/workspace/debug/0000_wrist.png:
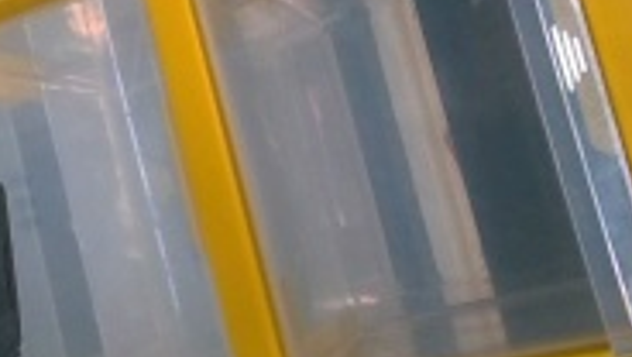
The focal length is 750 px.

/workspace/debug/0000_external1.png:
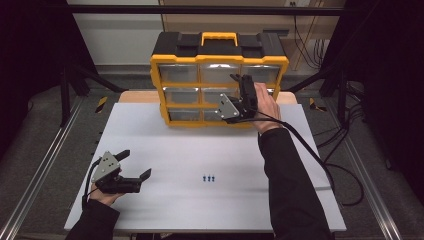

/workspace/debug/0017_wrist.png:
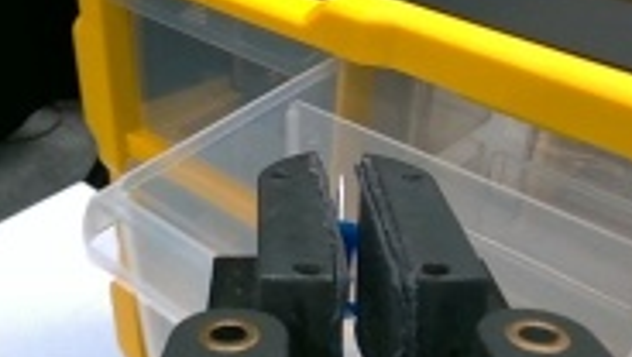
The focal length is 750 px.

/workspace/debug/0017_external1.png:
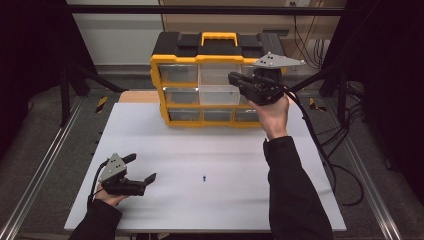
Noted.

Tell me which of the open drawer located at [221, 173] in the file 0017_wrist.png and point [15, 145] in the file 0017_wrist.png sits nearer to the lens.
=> open drawer located at [221, 173] in the file 0017_wrist.png
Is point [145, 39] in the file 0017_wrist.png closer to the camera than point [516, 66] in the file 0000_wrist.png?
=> No.
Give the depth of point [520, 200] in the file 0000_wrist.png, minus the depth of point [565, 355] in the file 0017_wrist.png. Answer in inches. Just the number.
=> 3.6
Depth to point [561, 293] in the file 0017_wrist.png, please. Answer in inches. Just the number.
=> 7.4
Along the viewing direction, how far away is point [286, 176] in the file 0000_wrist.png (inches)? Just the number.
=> 6.9
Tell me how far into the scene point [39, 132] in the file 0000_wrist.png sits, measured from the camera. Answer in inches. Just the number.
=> 7.9
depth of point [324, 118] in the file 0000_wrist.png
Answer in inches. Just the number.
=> 6.8
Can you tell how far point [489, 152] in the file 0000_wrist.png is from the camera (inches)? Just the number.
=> 6.4
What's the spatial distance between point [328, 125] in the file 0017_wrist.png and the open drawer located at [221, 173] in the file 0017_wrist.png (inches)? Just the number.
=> 1.3
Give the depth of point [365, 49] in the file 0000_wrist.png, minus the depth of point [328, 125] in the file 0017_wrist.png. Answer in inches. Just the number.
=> -1.8
